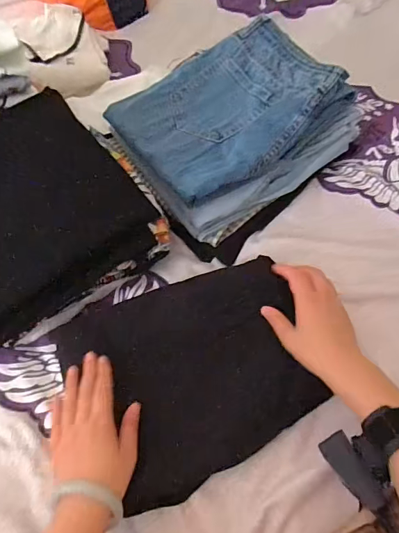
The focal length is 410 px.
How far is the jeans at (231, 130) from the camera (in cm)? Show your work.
Edges: (158, 199), (343, 68)
Actual span ≈ 33.6 cm
Apparent span = √((343 - 158)² + (199 - 68)²) = 227 px
Depth = focal length · actual span / apparent span = 410 · 33.6 / 227 = 60.7 cm
